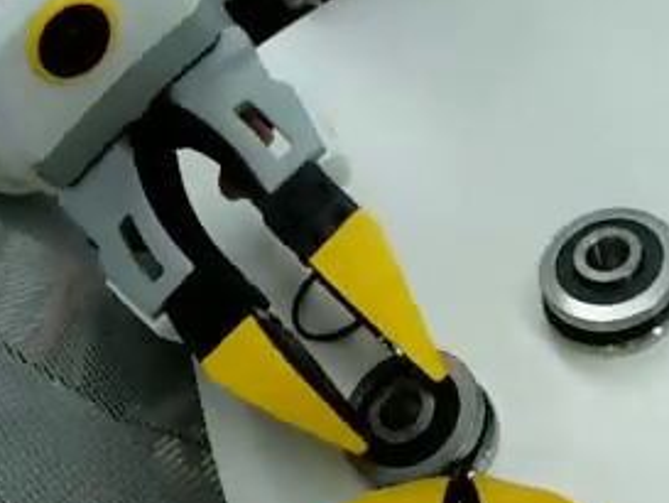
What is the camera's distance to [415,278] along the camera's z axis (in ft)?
0.632

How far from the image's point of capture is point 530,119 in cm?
21.9

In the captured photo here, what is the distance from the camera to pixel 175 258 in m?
0.147

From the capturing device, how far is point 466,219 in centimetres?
19.9

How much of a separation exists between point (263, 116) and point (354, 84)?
0.691 feet

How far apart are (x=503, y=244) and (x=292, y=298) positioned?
9.4 centimetres

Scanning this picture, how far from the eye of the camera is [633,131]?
7.04 inches

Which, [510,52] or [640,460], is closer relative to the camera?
[640,460]

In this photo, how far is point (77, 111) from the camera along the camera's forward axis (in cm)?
14.0

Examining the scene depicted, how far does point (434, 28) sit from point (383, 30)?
0.199 ft

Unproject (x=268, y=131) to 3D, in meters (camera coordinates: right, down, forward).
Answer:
(-0.022, -0.038, 0.163)

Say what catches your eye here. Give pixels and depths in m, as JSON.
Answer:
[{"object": "small metal wheel", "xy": [420, 420], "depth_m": 0.127}]

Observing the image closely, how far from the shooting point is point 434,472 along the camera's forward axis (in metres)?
0.118

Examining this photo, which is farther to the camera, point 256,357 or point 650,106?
point 650,106

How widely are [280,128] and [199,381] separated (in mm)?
128

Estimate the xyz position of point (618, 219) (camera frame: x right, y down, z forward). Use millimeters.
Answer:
(82, -9, 134)

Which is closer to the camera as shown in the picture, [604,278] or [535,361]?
[604,278]

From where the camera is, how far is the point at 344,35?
1.463ft
